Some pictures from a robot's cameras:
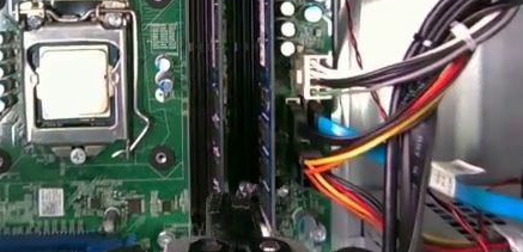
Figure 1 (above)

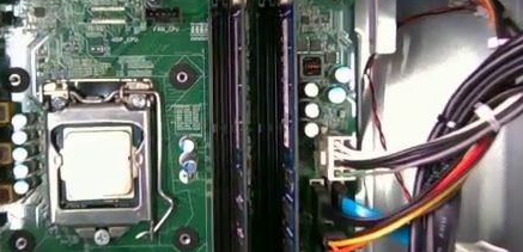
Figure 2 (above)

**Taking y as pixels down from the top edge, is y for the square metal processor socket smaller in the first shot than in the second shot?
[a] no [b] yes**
b

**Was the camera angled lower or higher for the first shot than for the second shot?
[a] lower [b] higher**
a

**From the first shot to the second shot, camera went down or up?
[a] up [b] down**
a

